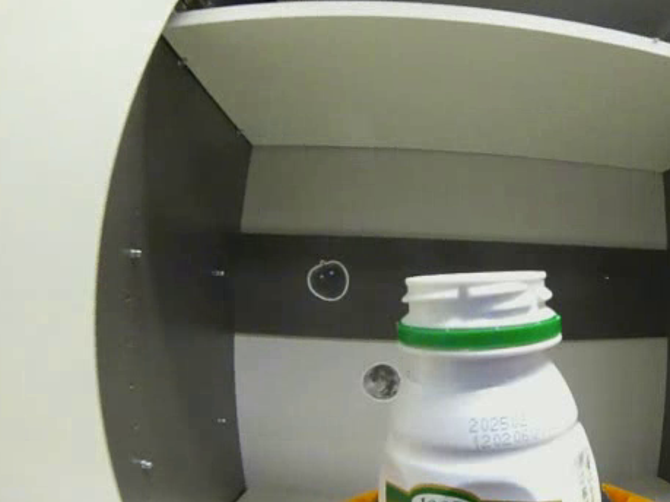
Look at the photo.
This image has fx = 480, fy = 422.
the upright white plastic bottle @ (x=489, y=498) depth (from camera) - 8 cm
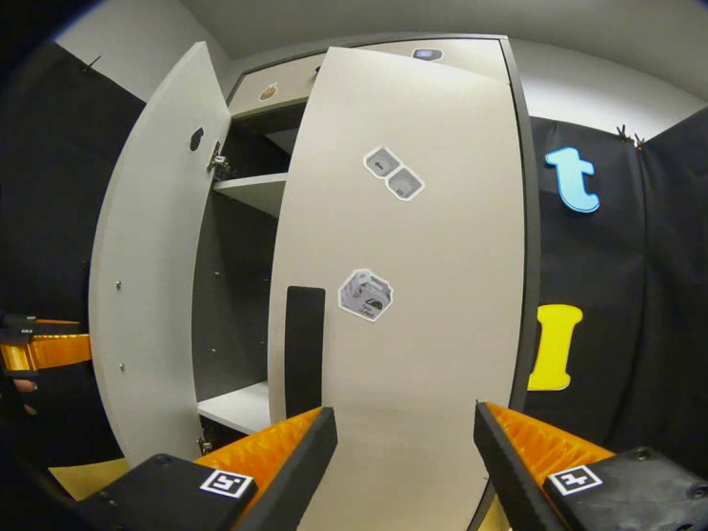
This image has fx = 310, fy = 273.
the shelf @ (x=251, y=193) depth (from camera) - 52 cm
